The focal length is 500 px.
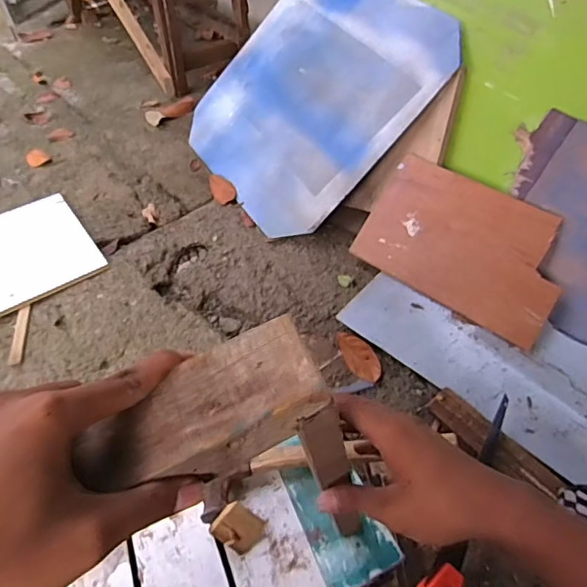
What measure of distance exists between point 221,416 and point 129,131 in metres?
1.772

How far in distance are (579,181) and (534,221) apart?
0.429 ft

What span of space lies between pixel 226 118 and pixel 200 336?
800 mm

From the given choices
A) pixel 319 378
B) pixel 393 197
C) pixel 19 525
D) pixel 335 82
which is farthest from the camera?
pixel 335 82

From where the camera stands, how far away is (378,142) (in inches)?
49.89

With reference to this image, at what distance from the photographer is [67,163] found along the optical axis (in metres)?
1.723

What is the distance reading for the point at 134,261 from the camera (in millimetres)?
1390

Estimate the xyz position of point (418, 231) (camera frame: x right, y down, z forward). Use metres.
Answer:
(0.320, -0.160, 1.225)

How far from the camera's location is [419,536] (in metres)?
0.360

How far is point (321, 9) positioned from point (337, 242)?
0.773 m

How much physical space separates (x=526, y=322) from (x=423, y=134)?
547 mm

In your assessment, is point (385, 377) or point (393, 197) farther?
point (393, 197)

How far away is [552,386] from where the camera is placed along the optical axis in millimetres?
1056

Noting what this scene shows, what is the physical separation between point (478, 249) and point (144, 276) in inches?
33.58

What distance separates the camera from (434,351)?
1.116m

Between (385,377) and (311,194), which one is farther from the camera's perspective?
(311,194)

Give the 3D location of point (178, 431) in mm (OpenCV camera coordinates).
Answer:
(-60, 72, 286)

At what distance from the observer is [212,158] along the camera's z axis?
5.309ft

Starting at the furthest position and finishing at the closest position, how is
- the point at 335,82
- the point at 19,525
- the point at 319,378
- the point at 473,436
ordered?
1. the point at 335,82
2. the point at 473,436
3. the point at 319,378
4. the point at 19,525

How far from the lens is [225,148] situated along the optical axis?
1.604 metres

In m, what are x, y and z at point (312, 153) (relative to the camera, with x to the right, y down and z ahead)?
(0.060, -0.403, 1.394)

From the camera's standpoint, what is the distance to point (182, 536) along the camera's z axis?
0.604 m

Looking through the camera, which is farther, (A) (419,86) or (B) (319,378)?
(A) (419,86)
